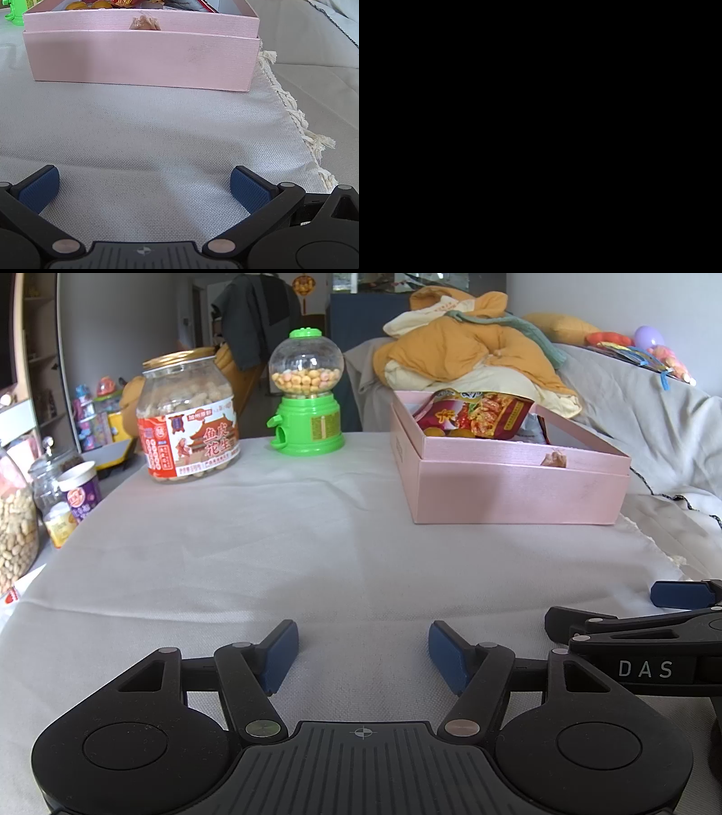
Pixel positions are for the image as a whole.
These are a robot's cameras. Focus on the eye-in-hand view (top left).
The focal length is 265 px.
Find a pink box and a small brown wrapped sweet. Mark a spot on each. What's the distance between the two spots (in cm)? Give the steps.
Pink box: pixel (140, 59), depth ≈ 20.8 cm
Small brown wrapped sweet: pixel (144, 23), depth ≈ 19.1 cm
Gap in the image plane ≈ 2.5 cm
Depth gap = 20.8 - 19.1 = 1.7 cm
Straight-line distance = √(gap in the image plane² + depth gap²) = √(2.5² + 1.7²) = 3.0 cm
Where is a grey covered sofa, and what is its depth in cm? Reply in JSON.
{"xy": [352, 10], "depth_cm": 63.6}
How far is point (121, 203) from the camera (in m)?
0.135
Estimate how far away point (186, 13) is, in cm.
18.4
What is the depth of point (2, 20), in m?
0.390
